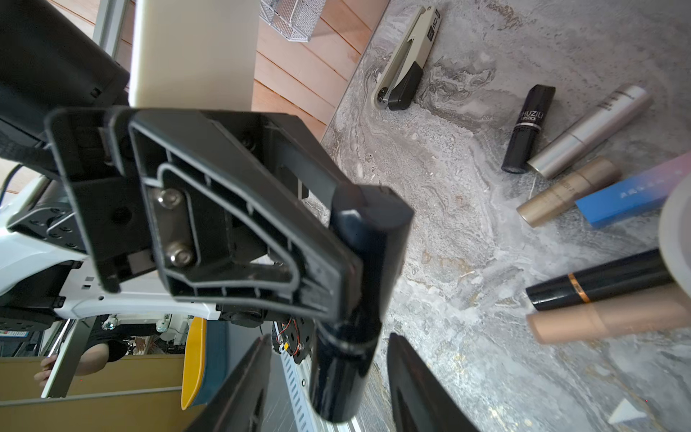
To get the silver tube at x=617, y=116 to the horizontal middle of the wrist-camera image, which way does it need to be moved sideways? left
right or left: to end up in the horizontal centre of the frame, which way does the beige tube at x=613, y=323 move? left
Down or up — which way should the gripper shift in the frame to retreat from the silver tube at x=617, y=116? down
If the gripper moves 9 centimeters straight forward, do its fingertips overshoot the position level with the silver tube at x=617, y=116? No
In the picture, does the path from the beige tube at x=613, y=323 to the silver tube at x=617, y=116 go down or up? up
